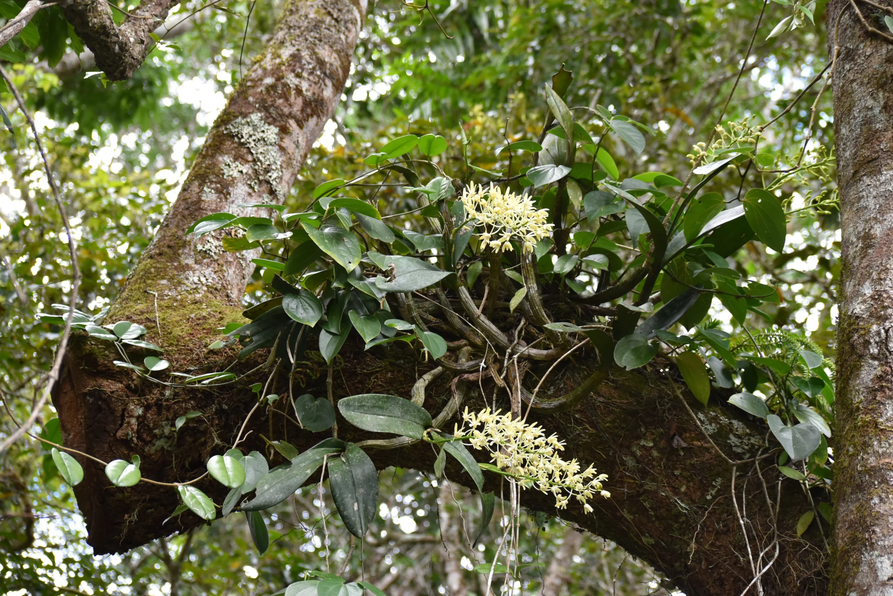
farther from camera (point (722, 385) vs the thick green leaf at pixel (291, 475)): point (722, 385)
the pale yellow flower cluster at pixel (531, 456) → the thick green leaf at pixel (291, 475) length: 311 mm
lens-to-pale yellow flower cluster at pixel (531, 456) distance: 951 mm
point (285, 340) range from camera: 1200 mm
